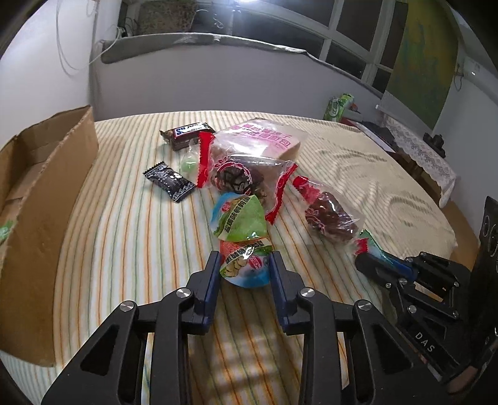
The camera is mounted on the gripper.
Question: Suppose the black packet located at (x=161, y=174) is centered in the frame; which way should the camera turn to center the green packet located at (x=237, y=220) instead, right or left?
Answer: Right

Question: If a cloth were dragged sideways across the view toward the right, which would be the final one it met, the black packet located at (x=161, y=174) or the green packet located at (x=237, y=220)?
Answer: The green packet

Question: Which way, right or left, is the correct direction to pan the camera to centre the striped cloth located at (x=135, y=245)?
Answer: Left

